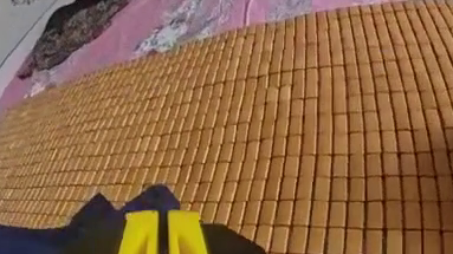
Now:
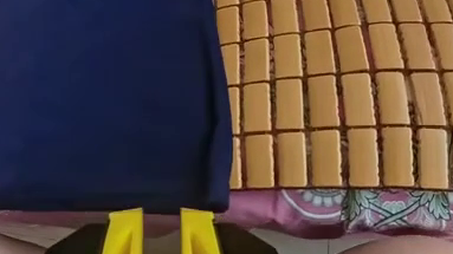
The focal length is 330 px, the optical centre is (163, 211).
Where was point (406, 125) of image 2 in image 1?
out of view
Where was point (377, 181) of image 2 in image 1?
out of view
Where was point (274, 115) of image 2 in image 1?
out of view
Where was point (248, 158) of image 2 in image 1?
out of view
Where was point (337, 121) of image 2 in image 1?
out of view
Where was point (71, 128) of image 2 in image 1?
out of view
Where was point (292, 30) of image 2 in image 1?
out of view
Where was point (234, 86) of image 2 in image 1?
out of view
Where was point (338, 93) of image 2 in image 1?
out of view
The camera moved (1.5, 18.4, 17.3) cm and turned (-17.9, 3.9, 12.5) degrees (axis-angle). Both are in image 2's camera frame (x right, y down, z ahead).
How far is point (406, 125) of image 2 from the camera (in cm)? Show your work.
Match in image 1: out of view, so can't triangulate
Depth: about 17.5 cm
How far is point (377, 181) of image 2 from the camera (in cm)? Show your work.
Match in image 1: out of view, so can't triangulate
Depth: about 18.3 cm
